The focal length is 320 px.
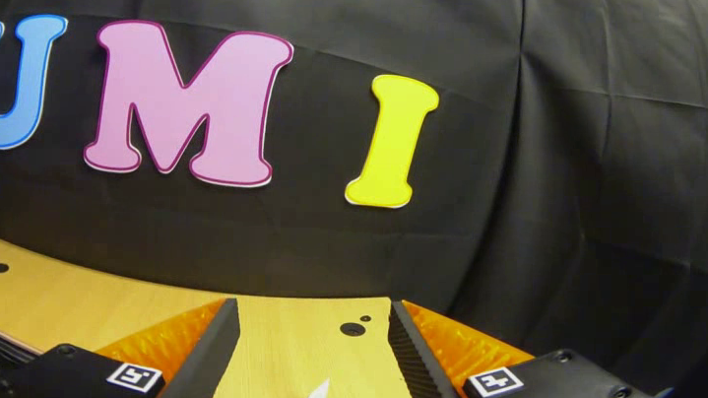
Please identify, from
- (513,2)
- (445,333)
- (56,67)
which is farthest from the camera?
(513,2)

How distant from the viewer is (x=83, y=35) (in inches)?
13.29

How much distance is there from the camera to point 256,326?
22.69 inches

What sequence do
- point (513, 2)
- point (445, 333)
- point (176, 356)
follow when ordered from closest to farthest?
1. point (176, 356)
2. point (445, 333)
3. point (513, 2)

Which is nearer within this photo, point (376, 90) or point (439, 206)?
point (376, 90)

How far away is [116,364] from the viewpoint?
0.206 ft

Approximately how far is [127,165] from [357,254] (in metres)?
0.522

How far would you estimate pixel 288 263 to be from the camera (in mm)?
655

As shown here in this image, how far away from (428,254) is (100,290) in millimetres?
783

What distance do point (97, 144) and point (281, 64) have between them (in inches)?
15.09

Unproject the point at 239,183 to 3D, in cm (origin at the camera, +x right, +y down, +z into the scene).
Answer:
(-20.6, -2.9, 54.5)

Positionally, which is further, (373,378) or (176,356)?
(373,378)

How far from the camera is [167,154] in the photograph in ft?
1.573

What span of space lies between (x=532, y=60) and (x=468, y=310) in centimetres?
82.6

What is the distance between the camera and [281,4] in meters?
0.461

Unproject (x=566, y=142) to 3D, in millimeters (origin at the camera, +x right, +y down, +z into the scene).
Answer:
(543, -139, 655)

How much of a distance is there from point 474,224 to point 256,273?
1.847 ft

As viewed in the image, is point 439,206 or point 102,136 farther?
point 439,206

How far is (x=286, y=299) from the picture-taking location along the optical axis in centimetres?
69.9

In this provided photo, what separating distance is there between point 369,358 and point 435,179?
457 mm

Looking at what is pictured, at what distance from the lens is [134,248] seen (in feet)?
1.758

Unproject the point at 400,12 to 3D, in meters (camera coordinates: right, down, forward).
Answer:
(0.110, -0.433, 0.547)

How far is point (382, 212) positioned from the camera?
0.681m
